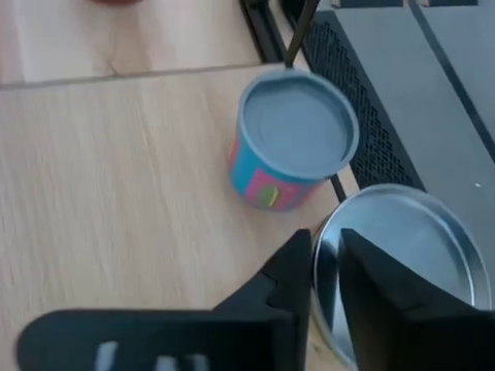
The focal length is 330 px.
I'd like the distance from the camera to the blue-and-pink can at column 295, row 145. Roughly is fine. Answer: 0.16 metres
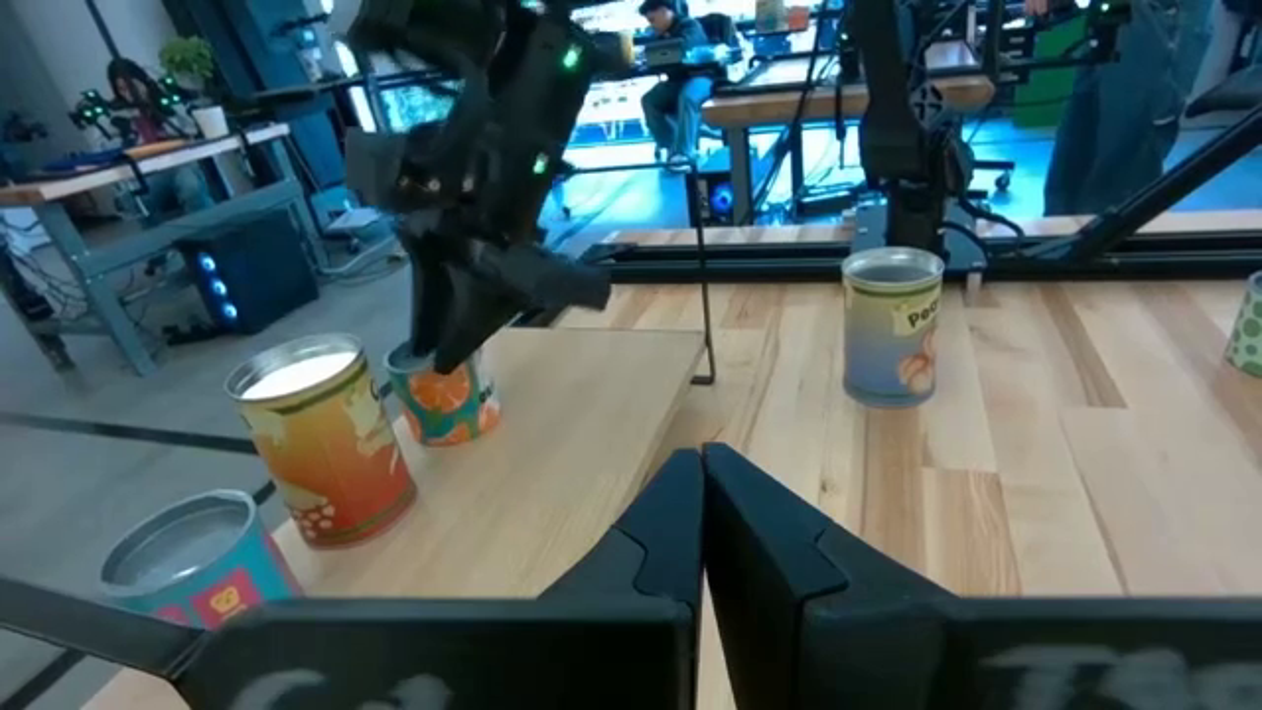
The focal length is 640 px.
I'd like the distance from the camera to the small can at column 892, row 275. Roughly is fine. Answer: 0.46 metres
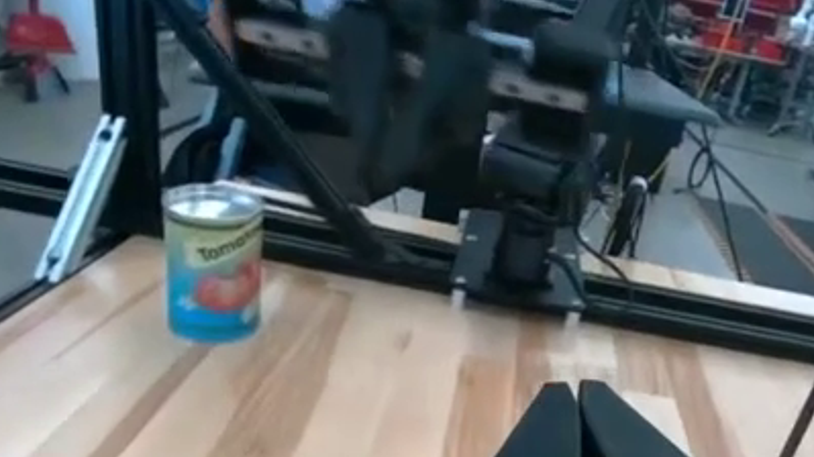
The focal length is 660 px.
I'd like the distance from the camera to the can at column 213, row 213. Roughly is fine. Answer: 0.46 metres
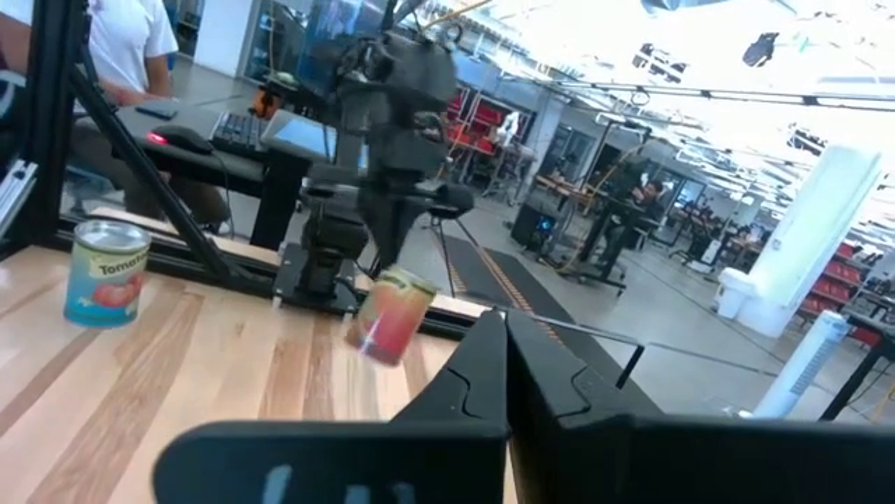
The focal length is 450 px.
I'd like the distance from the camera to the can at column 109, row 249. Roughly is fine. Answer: 0.47 metres
